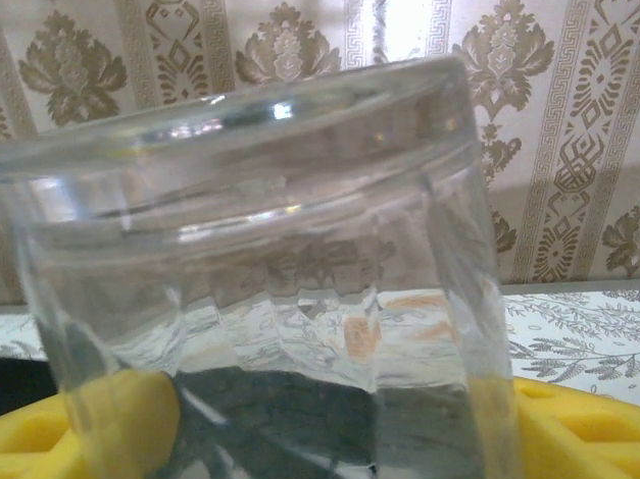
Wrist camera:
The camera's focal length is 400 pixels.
(1) Guess how far pixel (x=508, y=315) is from the lens. Roughly is fine. Don't use digits.
Solution: twenty-eight centimetres
(2) Estimate how far from the lens pixel (x=600, y=16) is. Roughly is fine. Don't use digits.
Solution: twenty-five centimetres
(3) In the actual world, pixel (x=508, y=315) is how far from pixel (x=517, y=145)? Roughly is fine. Don't use digits.
Solution: twelve centimetres
